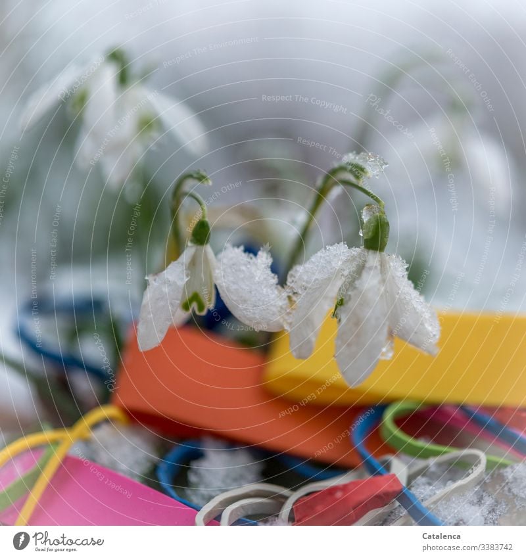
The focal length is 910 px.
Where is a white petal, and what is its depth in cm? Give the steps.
Position in the image: (361, 324)
Endpoints: (352, 386), (372, 253)
Size in pixels = sqrt((372 - 352)**2 + (386 - 253)**2) = 134 px
Actual size ~ 1.8 cm
Distance = focal length * actual size / size in pixels = 910 * 1.8 / 134 = 12.2 cm
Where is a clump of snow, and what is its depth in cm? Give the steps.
Position in the image: (221, 471)
Endpoints: (186, 489), (254, 457)
Size in pixels = sqrt((254 - 186)**2 + (489 - 457)**2) = 75 px
Actual size ~ 1.2 cm
Distance = focal length * actual size / size in pixels = 910 * 1.2 / 75 = 14.6 cm
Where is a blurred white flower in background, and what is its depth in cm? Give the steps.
Position in the image: (114, 116)
Endpoints: (38, 89), (205, 144)
Size in pixels = sqrt((205 - 38)**2 + (144 - 89)**2) = 176 px
Actual size ~ 2.9 cm
Distance = focal length * actual size / size in pixels = 910 * 2.9 / 176 = 15.0 cm
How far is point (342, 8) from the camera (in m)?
0.155
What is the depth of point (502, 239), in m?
0.160
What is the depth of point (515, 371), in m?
0.148
